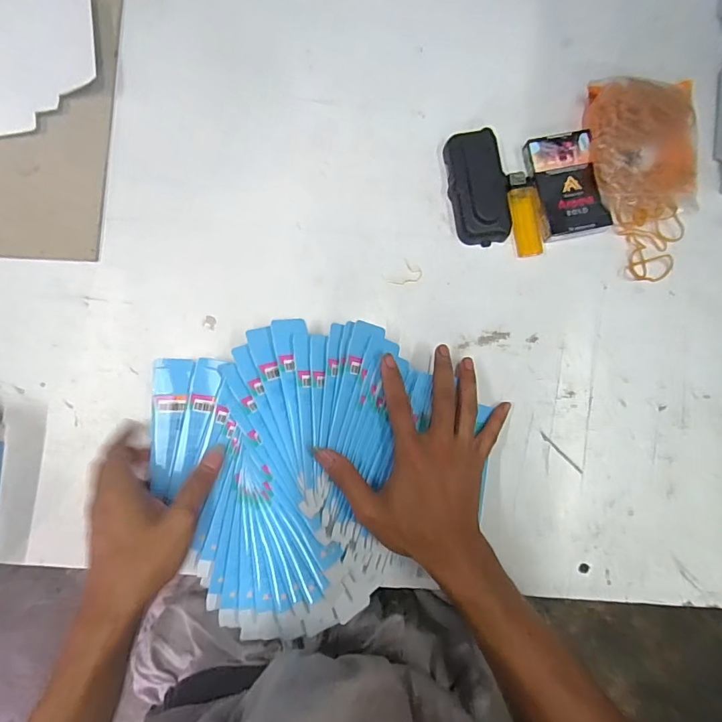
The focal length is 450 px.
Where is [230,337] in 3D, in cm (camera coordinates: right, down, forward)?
(-12.5, -2.2, 43.2)

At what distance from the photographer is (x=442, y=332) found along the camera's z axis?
16.93 inches

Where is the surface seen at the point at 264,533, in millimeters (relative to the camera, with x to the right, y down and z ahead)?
(-82, 146, 384)

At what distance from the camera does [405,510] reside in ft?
1.173

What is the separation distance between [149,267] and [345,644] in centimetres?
39.1

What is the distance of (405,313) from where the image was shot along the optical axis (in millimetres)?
432

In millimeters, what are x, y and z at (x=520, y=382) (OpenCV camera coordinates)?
(150, 20, 426)

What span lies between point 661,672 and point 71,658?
50.92 inches

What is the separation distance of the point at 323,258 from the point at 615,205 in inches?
10.90

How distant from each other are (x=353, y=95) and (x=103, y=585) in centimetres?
47.1

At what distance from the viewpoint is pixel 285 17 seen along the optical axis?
461 millimetres

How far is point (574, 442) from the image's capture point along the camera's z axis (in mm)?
418

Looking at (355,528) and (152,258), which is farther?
(152,258)

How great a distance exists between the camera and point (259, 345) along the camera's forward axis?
0.392 meters

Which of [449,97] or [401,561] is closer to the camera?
[401,561]

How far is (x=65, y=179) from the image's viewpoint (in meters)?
0.439

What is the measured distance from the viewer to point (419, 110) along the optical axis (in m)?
0.447

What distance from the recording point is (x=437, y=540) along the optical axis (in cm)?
35.1

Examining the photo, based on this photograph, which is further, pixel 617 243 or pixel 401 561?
pixel 617 243

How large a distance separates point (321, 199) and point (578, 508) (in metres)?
0.378

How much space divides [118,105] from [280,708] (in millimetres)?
527
